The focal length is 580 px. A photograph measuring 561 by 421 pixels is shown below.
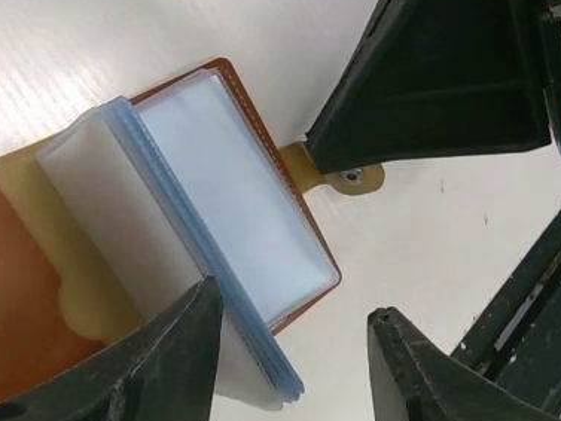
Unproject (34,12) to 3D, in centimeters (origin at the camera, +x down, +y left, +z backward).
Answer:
(-6.5, 8.1, -20.3)

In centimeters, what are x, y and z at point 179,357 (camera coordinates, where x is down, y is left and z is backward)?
(2.8, 1.9, -11.0)

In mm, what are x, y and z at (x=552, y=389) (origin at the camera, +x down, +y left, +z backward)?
(105, -161, -327)

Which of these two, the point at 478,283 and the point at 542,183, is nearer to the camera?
the point at 478,283

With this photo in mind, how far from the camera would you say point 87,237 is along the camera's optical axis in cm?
19.4

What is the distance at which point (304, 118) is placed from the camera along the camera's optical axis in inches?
9.95

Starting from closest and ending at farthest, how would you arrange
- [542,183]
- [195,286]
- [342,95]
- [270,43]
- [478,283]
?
[195,286] → [342,95] → [270,43] → [478,283] → [542,183]

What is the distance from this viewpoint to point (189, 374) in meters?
0.11

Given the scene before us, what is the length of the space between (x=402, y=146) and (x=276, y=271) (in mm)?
63

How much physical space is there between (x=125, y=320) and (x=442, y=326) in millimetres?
161

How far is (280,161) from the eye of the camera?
242 mm

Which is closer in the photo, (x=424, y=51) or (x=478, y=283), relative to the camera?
(x=424, y=51)

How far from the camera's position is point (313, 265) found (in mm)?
216

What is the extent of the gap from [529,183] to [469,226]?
0.06m

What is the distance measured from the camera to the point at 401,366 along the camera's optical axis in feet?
0.33

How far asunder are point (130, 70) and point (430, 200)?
0.15 meters

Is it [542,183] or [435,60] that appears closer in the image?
[435,60]

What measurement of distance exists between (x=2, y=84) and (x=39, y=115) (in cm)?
1.4

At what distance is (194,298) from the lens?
0.454 ft

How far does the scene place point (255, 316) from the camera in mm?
158

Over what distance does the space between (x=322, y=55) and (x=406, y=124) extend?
8.2 cm

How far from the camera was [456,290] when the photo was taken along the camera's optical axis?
291mm

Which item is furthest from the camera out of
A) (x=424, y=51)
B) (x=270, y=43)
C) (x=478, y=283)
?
(x=478, y=283)
